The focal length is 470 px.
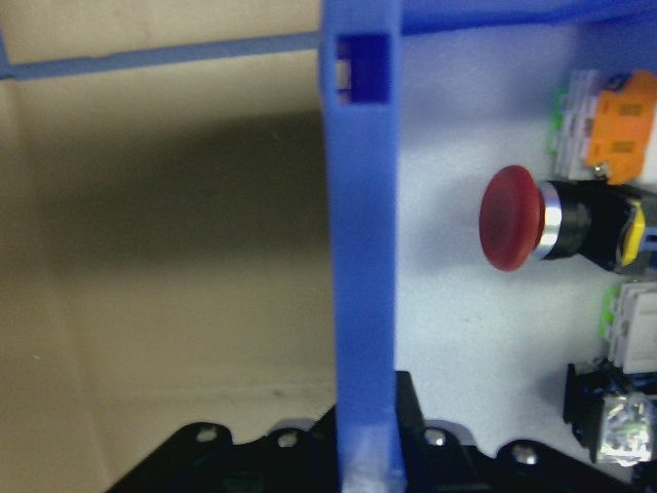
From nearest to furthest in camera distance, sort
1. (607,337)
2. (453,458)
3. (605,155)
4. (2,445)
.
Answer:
(453,458) → (605,155) → (607,337) → (2,445)

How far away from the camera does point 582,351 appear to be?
0.23m

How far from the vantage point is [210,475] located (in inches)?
4.05

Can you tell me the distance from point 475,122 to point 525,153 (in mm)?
25

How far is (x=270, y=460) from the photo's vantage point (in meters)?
0.10

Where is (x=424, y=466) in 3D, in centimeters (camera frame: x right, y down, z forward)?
(1.9, 4.5, 9.7)

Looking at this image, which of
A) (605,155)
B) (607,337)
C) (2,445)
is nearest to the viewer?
(605,155)

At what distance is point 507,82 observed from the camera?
195 mm

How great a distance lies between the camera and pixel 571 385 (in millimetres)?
233

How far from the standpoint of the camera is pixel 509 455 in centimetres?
10.3

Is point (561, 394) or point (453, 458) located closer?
point (453, 458)

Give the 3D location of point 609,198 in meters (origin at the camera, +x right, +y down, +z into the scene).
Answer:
(0.108, -0.019, 0.185)

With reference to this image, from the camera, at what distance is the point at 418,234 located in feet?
0.70

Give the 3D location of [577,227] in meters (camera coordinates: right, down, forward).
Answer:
(0.096, -0.008, 0.186)

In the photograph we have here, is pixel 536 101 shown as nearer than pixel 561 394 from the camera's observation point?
Yes

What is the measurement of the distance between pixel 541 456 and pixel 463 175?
0.425 feet

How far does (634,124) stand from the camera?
18.1cm

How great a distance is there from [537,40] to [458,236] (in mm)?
86

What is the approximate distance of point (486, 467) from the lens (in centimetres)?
10.0

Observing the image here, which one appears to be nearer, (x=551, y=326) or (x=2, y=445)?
(x=551, y=326)

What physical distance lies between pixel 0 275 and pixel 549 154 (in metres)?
0.29

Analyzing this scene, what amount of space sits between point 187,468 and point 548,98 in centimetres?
18.8
